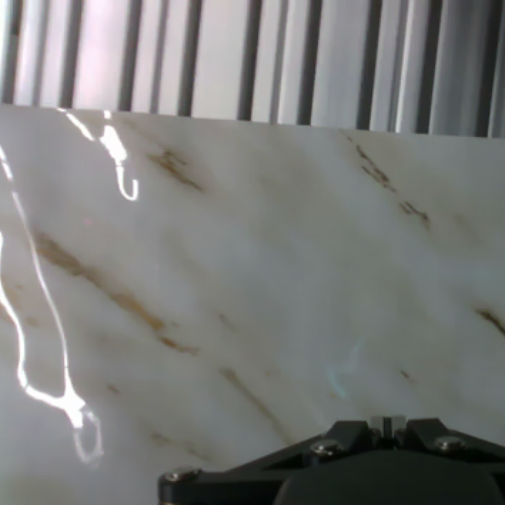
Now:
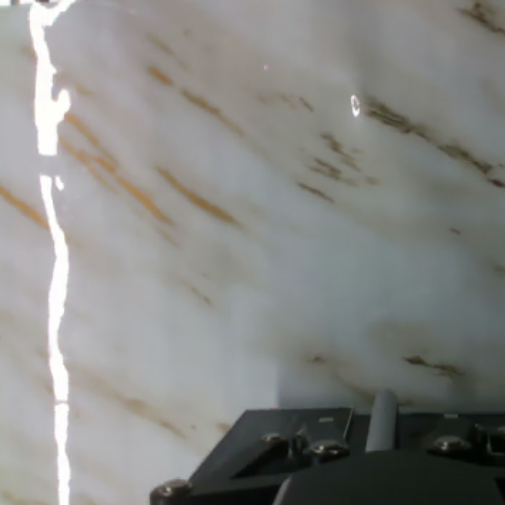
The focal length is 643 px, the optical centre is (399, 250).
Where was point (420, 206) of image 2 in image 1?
[80, 355]
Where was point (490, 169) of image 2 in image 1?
[161, 326]
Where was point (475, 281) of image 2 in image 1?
[129, 446]
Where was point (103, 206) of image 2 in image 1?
out of view
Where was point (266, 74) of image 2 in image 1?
out of view
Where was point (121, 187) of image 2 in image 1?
out of view
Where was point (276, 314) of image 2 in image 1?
out of view
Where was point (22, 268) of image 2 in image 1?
out of view
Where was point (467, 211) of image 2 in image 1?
[130, 368]
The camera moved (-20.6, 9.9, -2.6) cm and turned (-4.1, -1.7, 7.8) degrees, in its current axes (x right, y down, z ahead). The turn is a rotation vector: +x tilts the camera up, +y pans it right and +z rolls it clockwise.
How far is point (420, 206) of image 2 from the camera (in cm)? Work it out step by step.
Same point in image 1: (80, 355)
Lens distortion: small
With the camera's turn undone = (80, 355) rotated by (4.1, 1.7, -7.8) degrees = (120, 347)
Disparity in x = 120 − 420 = -300 px
Pixels from centre = 120 − 399 = -279 px
Depth = (focal length × move right − pixels from centre × move ahead) ÷ disparity = (643 × (-20.6) − (-279) × (-2.6)) ÷ (-300) = (-13245.8 − 725.4) ÷ (-300) = -13971.2 ÷ (-300) = 46.6 cm
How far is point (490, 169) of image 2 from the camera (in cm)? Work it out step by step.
Same point in image 1: (161, 326)
Lens distortion: small
With the camera's turn undone = (161, 326) rotated by (4.1, 1.7, -7.8) degrees = (193, 309)
Disparity in x = 193 − 490 = -297 px
Pixels from centre = 193 − 399 = -206 px
Depth = (focal length × move right − pixels from centre × move ahead) ÷ disparity = (643 × (-20.6) − (-206) × (-2.6)) ÷ (-297) = (-13245.8 − 535.6) ÷ (-297) = -13781.4 ÷ (-297) = 46.4 cm
